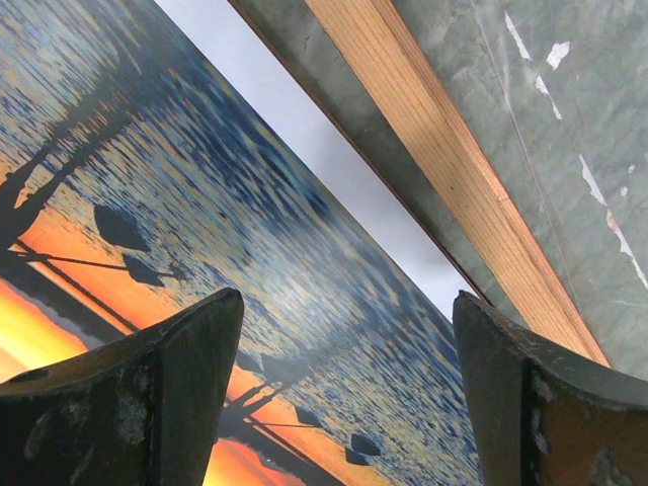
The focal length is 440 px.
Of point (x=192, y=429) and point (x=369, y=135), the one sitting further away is point (x=369, y=135).
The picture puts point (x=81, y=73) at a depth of 13.9 centimetres.
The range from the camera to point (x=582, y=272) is 17.3 centimetres.
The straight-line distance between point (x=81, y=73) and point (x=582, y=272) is 19.5 centimetres.
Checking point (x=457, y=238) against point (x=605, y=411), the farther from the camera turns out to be point (x=457, y=238).
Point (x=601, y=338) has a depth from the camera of 18.8 centimetres.
